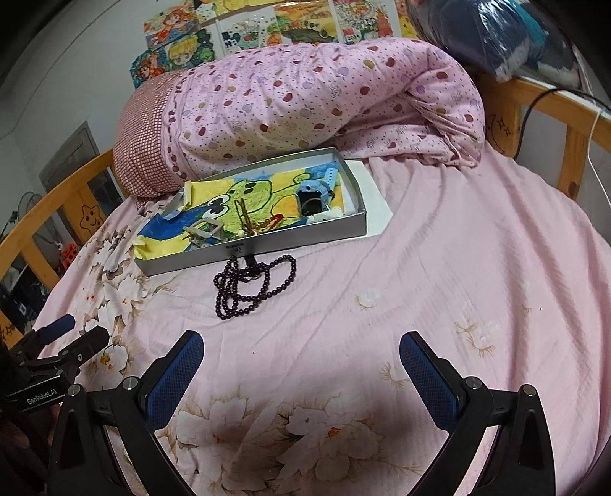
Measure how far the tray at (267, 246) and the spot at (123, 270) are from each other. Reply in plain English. I'd say 11.5 inches.
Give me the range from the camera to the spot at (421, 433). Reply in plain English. The spot at (421, 433) sits about 4.6 inches away.
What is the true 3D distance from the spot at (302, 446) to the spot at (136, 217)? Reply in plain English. I get 23.4 inches.
